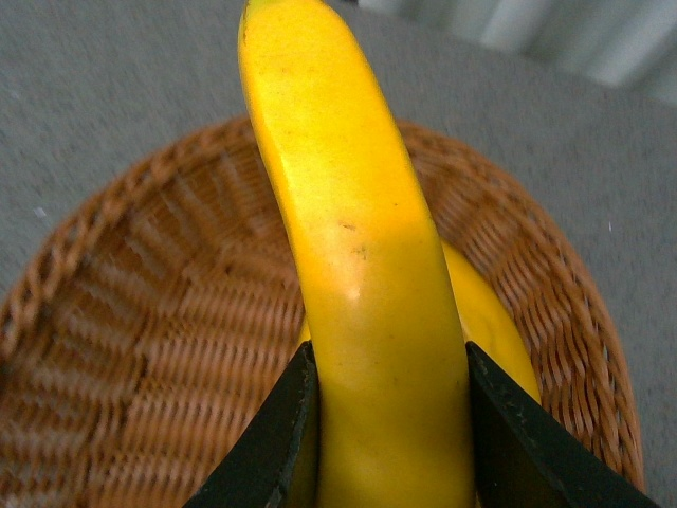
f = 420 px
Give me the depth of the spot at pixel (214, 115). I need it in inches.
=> 12.1 inches
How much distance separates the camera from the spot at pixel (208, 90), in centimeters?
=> 31.9 centimeters
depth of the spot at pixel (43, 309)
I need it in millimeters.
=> 165 millimeters
